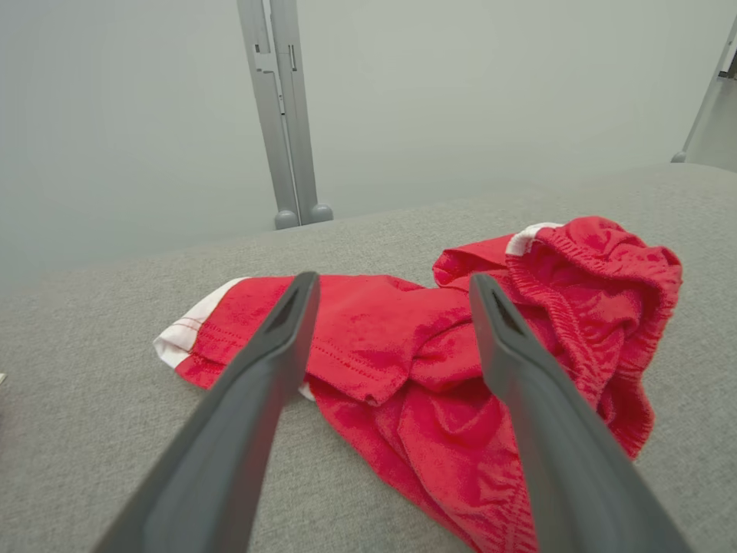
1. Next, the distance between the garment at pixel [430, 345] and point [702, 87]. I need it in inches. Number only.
42.3
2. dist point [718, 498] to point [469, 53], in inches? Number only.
25.8
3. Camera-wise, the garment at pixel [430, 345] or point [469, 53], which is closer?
garment at pixel [430, 345]
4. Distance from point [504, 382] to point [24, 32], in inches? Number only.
25.9
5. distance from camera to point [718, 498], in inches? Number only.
6.4
